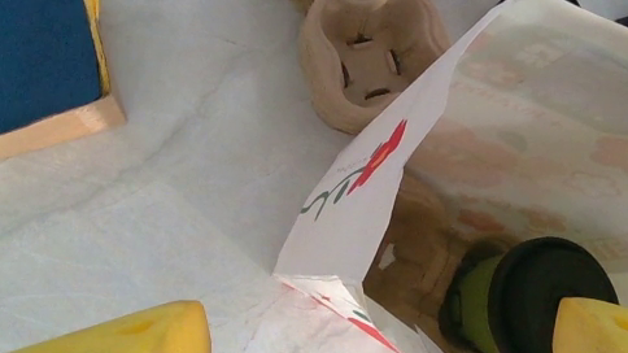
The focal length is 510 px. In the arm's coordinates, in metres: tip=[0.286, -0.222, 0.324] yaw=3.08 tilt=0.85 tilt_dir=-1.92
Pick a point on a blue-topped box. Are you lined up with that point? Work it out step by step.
Blue-topped box: at (21, 16)
Where the gripper would land if lowered vertically: (251, 322)
Gap right in the picture ~ -0.174 m
Gap up in the picture ~ 0.199 m
Picture right, in the arm's axes = (cos(yaw), sin(yaw)) = (cos(3.08), sin(3.08)) = (-0.998, 0.062)
Picture up, in the arm's axes = (-sin(yaw), cos(yaw)) = (-0.062, -0.998)
Move = gap right * picture right + gap up * picture up = -0.174 * (-0.998, 0.062) + 0.199 * (-0.062, -0.998) = (0.161, -0.209) m
Goal = tip + move = (0.286, -0.222) + (0.161, -0.209) = (0.447, -0.431) m
Length of the move = sqrt(0.161**2 + (-0.209)**2) = 0.264 m
Lined up (within 0.02 m)? 0.264 >= 0.02, so no
